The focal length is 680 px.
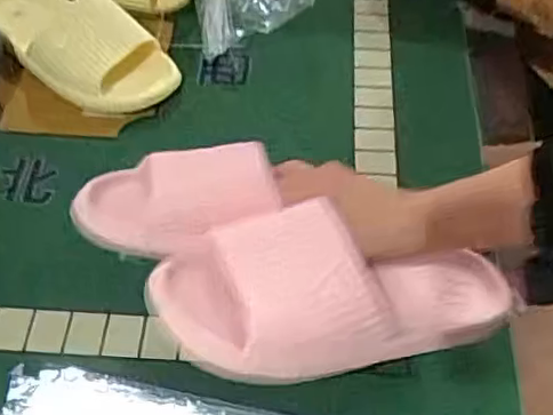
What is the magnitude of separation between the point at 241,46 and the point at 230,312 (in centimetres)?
42.5

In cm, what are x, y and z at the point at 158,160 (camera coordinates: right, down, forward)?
(-8.9, -3.4, 51.6)

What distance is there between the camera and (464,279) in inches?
20.22

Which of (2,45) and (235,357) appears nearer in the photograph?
(235,357)

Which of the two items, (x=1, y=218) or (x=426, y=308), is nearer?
(x=426, y=308)

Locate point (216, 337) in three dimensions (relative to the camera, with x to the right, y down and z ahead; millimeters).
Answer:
(-36, 78, 401)

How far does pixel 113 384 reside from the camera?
0.485 m

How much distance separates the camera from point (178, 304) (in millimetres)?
416

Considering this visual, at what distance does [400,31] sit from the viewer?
84.2 cm

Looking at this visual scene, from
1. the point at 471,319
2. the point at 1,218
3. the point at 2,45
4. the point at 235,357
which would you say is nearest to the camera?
the point at 235,357

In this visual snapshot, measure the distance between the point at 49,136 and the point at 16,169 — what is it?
52 millimetres

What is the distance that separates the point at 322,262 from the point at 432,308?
10.4 cm

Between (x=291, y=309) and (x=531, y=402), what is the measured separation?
0.273 metres

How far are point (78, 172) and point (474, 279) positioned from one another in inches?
15.10

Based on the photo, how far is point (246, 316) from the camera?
0.411 m

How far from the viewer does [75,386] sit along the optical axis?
480 mm

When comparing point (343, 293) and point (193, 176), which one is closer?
point (343, 293)

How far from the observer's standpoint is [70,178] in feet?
2.149

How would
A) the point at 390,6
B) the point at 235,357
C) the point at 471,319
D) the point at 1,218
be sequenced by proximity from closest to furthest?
the point at 235,357 → the point at 471,319 → the point at 1,218 → the point at 390,6

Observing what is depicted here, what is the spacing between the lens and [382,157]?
691 mm

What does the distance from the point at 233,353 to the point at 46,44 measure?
0.466m

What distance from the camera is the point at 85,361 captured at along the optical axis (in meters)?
0.523

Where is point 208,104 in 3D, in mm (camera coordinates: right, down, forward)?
(-74, -109, 748)
